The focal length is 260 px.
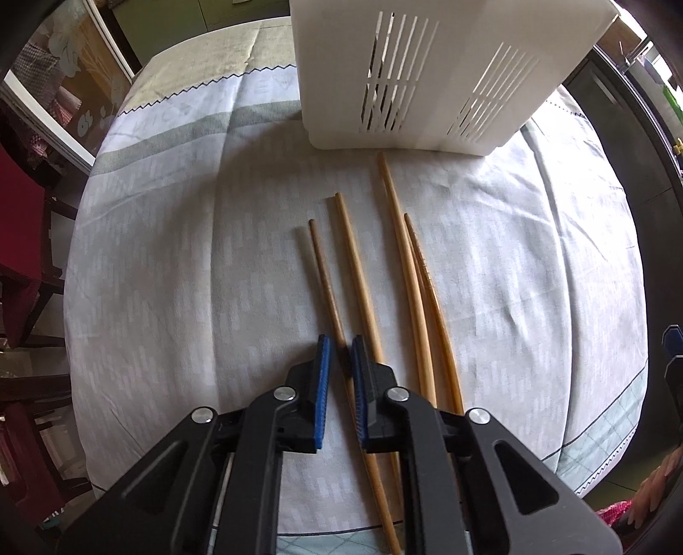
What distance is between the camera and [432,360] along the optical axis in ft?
0.42

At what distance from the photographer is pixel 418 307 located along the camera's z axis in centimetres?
13.1

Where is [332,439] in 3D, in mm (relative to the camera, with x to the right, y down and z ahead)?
(-4, 85, 121)

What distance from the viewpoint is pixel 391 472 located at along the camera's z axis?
0.12m

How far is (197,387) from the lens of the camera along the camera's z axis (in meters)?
0.12

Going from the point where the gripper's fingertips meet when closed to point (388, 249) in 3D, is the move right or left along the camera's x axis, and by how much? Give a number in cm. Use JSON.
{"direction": "right", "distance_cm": 2.7}

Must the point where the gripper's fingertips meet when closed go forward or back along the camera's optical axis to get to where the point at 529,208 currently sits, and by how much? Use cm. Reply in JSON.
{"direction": "forward", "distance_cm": 1.9}

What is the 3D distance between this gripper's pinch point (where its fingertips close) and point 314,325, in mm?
17

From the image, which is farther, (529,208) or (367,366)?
(529,208)

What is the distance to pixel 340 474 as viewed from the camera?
0.12 metres

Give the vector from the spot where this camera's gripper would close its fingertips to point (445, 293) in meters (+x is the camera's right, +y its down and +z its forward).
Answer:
(0.058, -0.027, 0.006)

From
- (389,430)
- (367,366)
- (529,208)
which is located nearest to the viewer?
(389,430)

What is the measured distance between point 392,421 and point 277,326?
3.10 inches

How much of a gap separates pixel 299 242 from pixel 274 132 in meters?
0.08

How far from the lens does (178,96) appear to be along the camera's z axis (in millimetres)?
157

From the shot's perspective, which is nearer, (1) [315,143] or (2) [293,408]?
(2) [293,408]

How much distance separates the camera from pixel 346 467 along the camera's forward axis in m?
0.12

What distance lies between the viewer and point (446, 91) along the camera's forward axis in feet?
0.31

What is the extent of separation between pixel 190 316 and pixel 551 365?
0.23 meters

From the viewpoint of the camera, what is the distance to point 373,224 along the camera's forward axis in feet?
0.46

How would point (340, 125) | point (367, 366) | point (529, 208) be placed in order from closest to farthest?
point (367, 366) < point (340, 125) < point (529, 208)

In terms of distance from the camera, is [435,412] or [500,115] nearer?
[435,412]

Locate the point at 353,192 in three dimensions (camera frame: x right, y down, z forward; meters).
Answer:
(0.008, -0.050, 0.144)

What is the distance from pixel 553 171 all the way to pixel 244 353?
276 mm

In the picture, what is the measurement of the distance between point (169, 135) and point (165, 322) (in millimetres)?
140

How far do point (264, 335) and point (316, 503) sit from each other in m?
0.11

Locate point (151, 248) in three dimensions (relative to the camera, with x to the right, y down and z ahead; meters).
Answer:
(-0.118, -0.020, 0.133)
